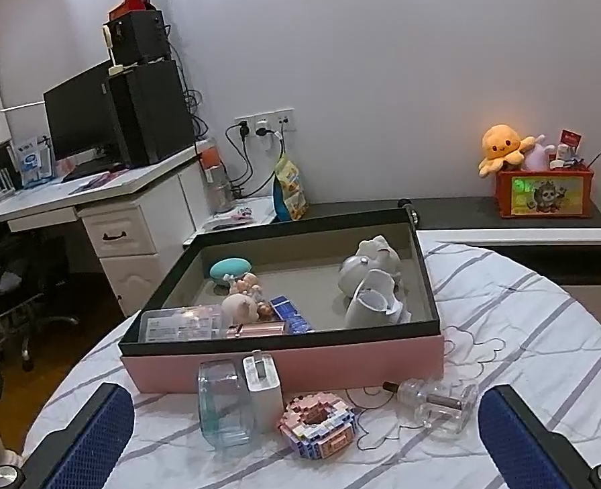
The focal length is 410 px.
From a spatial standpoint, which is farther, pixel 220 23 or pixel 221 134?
pixel 221 134

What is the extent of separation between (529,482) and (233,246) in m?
0.48

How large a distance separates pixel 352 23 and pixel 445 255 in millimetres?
1132

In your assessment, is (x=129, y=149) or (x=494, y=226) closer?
(x=494, y=226)

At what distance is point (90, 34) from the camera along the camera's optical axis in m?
1.59

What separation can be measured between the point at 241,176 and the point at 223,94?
0.34 m

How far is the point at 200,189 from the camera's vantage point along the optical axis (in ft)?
5.14

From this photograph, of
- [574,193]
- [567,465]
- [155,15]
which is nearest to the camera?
[567,465]

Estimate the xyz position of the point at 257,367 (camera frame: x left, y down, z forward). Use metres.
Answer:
(0.032, 0.091, 0.298)

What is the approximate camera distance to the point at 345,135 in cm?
148.1

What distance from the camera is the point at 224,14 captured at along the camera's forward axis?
4.588 feet

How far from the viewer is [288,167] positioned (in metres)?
1.51

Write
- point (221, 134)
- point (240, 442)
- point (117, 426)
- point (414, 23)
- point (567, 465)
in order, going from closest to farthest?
point (567, 465), point (117, 426), point (240, 442), point (414, 23), point (221, 134)

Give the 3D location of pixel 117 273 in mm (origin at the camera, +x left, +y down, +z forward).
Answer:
(664, 99, 1400)

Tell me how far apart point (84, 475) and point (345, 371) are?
0.25 meters

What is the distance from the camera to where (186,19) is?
4.739 feet

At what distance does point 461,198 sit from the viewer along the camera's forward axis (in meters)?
1.42

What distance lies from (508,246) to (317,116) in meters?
0.81

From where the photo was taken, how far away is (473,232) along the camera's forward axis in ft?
3.80

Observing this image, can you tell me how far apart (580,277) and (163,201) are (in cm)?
135.7

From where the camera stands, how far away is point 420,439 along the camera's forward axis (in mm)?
255

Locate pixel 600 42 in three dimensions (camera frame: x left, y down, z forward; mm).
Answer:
(-1021, -715, 1017)

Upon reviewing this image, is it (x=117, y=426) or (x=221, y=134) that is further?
(x=221, y=134)
